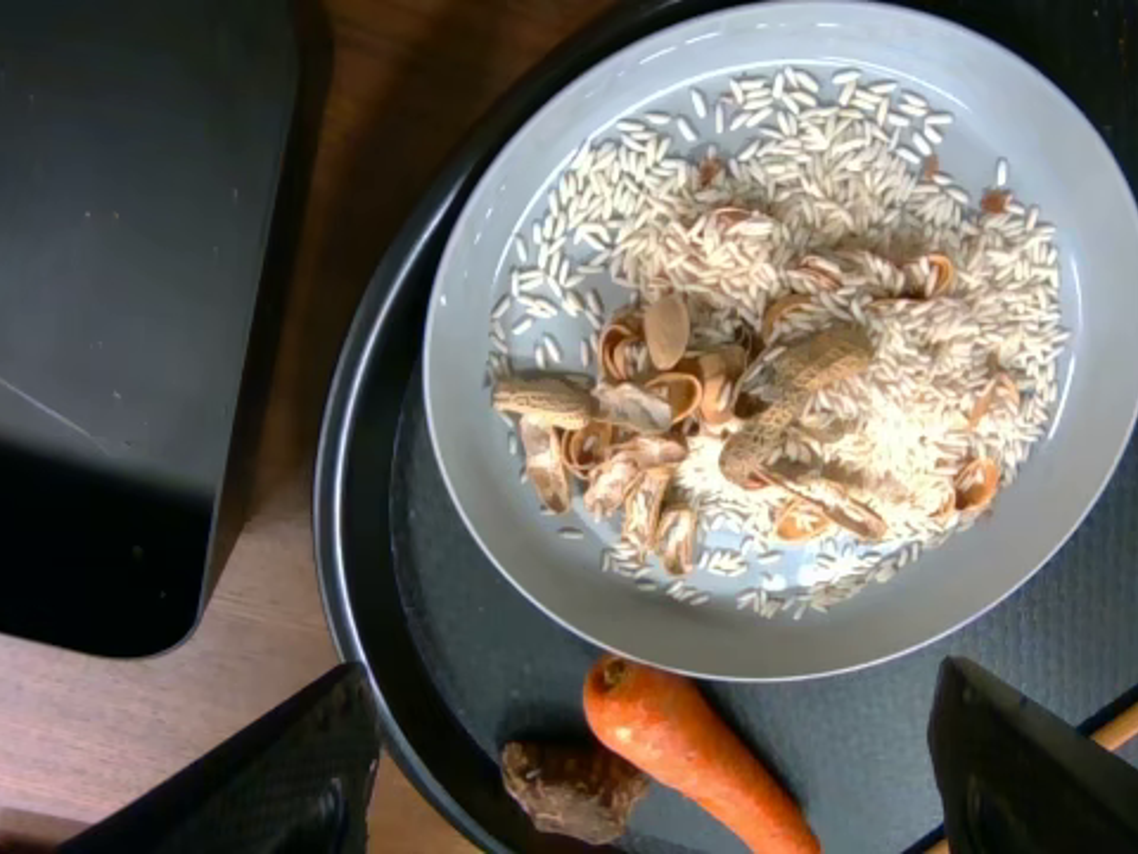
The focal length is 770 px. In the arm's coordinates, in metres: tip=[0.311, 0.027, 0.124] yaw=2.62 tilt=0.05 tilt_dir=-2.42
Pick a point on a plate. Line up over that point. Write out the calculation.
Plate: pixel (1108, 335)
Spot straight below the gripper: (651, 379)
Error right in the image ≈ 0.124 m
Error up in the image ≈ 0.010 m
Image right, in the arm's axes = (cos(yaw), sin(yaw)) = (cos(2.62), sin(2.62)) = (-0.867, 0.498)
Image up, in the arm's axes = (-sin(yaw), cos(yaw)) = (-0.498, -0.867)
Move = error right × image right + error up × image up = 0.124 × (-0.867, 0.498) + 0.010 × (-0.498, -0.867) = (-0.112, 0.053) m
Goal = tip + move = (0.311, 0.027) + (-0.112, 0.053) = (0.199, 0.080) m
Length of the move = √((-0.112)² + 0.053²) = 0.124 m
Lined up to begin with (within 0.02 m)? 0.124 ≥ 0.02, so no
